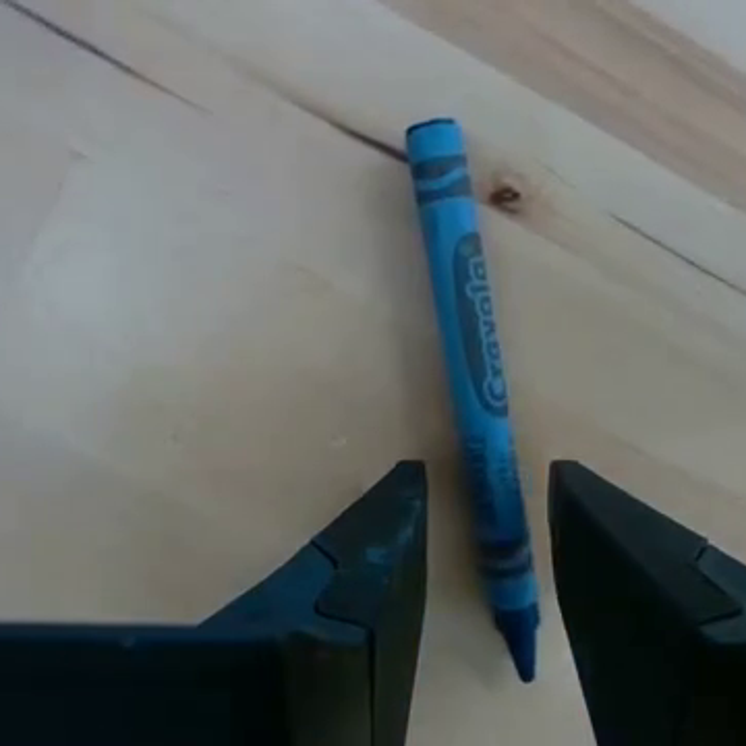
<question>The blue crayon, length end to end?</question>
<answer>That's around 9.2 centimetres.</answer>
